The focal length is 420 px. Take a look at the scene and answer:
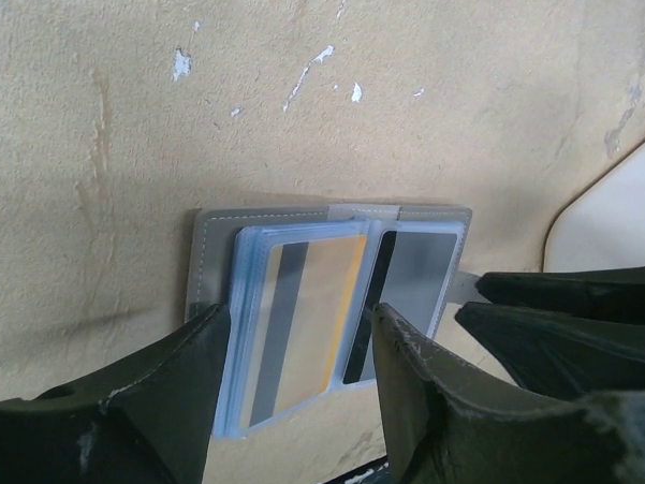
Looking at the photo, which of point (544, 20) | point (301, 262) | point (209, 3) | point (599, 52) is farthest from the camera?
point (599, 52)

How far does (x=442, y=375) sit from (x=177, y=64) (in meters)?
0.114

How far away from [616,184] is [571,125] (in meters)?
0.076

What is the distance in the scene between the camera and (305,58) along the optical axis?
150mm

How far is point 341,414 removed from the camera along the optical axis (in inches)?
9.69

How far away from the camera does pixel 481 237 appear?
0.868 ft

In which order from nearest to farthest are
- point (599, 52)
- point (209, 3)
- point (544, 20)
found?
point (209, 3) < point (544, 20) < point (599, 52)

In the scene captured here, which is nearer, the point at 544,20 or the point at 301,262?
the point at 301,262

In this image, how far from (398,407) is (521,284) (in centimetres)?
12.7

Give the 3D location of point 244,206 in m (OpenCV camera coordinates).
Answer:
(-0.030, -0.013, 0.158)

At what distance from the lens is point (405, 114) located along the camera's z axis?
0.189 metres

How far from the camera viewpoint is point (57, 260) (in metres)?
0.127

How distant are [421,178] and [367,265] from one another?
0.179ft

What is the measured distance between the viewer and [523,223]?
0.291 m

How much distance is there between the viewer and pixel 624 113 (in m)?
0.321

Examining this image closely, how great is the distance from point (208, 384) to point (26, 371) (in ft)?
0.216

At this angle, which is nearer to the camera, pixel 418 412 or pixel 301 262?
pixel 418 412

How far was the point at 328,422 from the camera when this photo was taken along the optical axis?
0.242 metres

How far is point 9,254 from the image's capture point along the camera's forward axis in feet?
0.390

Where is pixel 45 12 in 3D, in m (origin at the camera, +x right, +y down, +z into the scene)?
(-0.070, -0.058, 0.104)

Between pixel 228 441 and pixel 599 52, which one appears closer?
pixel 228 441

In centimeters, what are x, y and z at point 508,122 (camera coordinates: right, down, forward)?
(10.6, -6.8, 23.7)

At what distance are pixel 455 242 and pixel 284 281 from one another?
109mm
